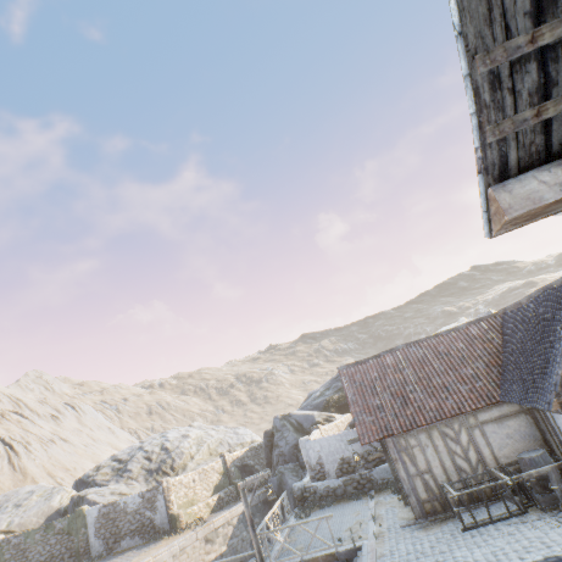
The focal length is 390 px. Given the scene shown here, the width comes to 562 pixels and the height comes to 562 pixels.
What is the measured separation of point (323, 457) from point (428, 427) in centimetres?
865

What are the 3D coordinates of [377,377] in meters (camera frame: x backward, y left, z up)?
(-18.19, -4.25, -4.25)

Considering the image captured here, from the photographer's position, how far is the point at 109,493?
30.7 meters

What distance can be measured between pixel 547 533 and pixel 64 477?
6038cm

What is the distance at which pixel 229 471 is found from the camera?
32.0 m

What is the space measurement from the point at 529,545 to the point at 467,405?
4.94m

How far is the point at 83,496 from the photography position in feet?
99.8

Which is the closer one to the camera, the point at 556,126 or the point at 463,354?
the point at 556,126

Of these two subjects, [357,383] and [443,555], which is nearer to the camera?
[443,555]

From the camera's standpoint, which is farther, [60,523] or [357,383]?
[60,523]

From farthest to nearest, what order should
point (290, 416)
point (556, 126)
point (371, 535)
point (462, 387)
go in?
point (290, 416), point (462, 387), point (371, 535), point (556, 126)

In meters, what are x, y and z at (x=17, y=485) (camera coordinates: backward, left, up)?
(-49.57, 33.92, -26.05)

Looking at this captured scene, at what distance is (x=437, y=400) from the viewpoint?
1612 cm

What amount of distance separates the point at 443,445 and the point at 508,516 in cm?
283

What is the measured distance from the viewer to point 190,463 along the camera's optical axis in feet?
116

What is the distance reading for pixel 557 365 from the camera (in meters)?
11.2

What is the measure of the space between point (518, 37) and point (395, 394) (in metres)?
16.4

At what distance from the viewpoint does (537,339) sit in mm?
13250

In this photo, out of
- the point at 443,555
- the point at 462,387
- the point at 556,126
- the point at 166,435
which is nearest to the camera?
the point at 556,126

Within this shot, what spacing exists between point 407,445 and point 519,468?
3.71 meters

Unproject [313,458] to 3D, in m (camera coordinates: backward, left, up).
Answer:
(-22.59, -1.72, -9.83)

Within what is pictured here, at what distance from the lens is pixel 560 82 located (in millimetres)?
2407

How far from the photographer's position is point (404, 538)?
14.1m
